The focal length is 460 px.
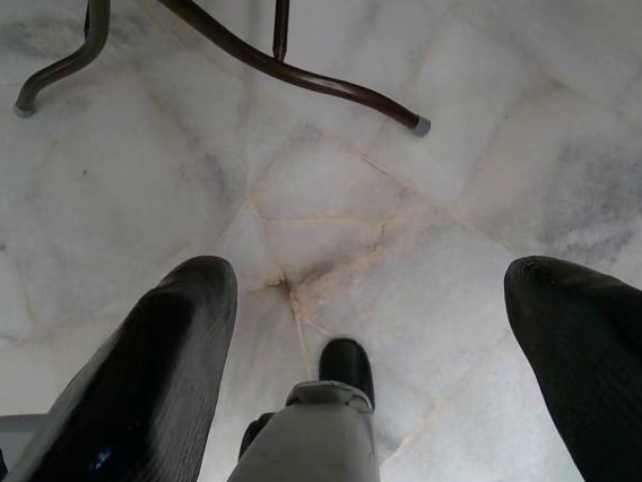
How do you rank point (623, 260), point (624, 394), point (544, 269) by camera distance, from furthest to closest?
point (623, 260)
point (544, 269)
point (624, 394)

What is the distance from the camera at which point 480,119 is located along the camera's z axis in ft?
2.24

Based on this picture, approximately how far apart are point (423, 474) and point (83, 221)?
2.040 feet

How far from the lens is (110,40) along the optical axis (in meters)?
0.76

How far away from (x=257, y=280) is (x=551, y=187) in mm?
442

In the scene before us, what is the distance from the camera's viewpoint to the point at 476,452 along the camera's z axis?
23.97 inches

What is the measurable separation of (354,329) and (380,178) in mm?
223

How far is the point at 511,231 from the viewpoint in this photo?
0.65 metres

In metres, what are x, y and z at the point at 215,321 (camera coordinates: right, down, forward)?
(-0.020, 0.015, 0.085)

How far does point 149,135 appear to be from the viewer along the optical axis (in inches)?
28.19

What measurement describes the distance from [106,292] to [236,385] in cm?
24.6

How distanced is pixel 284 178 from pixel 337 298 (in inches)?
7.70

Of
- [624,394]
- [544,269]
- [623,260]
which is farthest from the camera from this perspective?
[623,260]

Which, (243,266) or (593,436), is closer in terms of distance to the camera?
(593,436)

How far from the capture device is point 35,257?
70.2cm

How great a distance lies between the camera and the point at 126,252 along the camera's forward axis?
69.0 cm

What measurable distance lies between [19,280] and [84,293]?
11.3 cm

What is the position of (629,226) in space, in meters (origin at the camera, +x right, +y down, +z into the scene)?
(0.428, -0.020, 0.645)

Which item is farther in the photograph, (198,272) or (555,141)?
(555,141)

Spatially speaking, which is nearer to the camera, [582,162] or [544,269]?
[544,269]

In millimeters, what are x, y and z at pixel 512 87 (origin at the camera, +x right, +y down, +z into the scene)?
(286, -229, 688)

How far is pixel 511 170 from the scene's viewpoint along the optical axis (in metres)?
0.67

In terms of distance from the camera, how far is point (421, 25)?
0.71m
